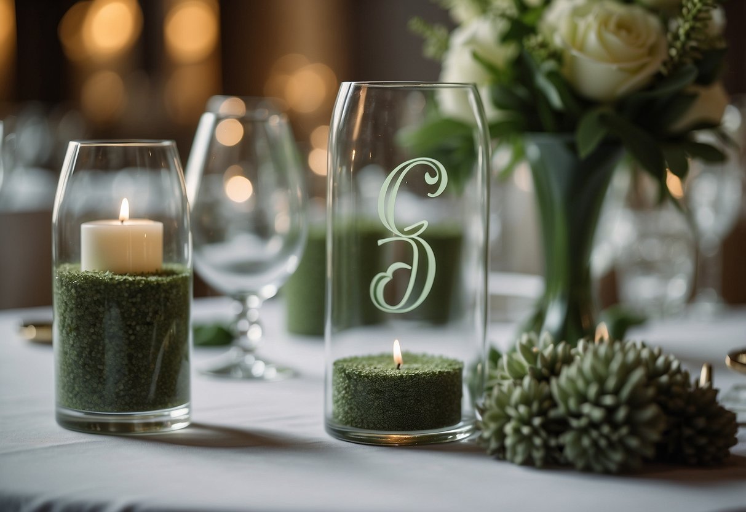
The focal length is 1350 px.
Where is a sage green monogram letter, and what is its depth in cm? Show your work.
Pixel: (406, 236)
Opposite edges: (396, 312), (416, 158)
Size in the image = sqrt((416 - 396)^2 + (312 - 158)^2) = 155 px
Actual size: about 8.7 cm
Distance = focal length * actual size / size in the image = 1350 * 8.7 / 155 = 75.8 cm
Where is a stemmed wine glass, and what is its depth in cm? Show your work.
Pixel: (246, 217)
Opposite edges: (242, 98), (251, 378)
Size in the image = sqrt((251 - 242)^2 + (378 - 98)^2) = 280 px
Actual size: about 19.8 cm
Distance = focal length * actual size / size in the image = 1350 * 19.8 / 280 = 95.5 cm
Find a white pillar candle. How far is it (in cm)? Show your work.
Pixel: (122, 244)
Opposite edges: (80, 245), (163, 244)
Size in the image = sqrt((163 - 80)^2 + (245 - 244)^2) = 83 px
Actual size: about 4.7 cm
Distance = focal length * actual size / size in the image = 1350 * 4.7 / 83 = 76.4 cm
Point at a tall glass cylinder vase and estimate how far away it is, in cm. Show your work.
Pixel: (406, 262)
Opposite edges: (400, 444), (409, 86)
Size in the image = sqrt((409 - 400)^2 + (444 - 86)^2) = 358 px
Actual size: about 20.7 cm
Distance = focal length * actual size / size in the image = 1350 * 20.7 / 358 = 78.1 cm
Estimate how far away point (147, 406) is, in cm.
76.8
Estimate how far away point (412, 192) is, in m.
0.774
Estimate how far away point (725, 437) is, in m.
0.710
